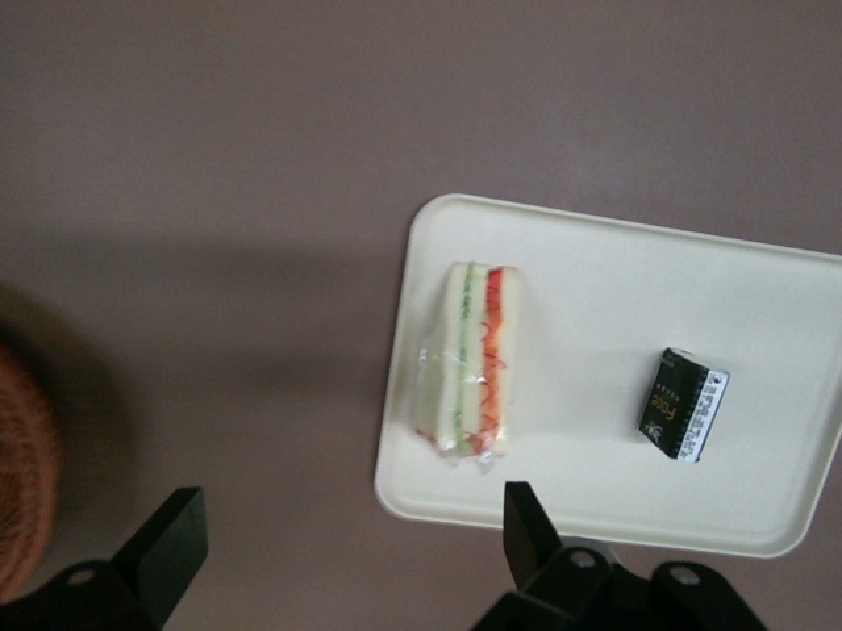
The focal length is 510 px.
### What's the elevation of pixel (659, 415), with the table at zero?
~30 mm

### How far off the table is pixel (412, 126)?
~0 mm

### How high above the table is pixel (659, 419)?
~32 mm

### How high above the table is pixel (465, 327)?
~43 mm

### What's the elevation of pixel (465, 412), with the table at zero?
~90 mm

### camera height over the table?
~389 mm

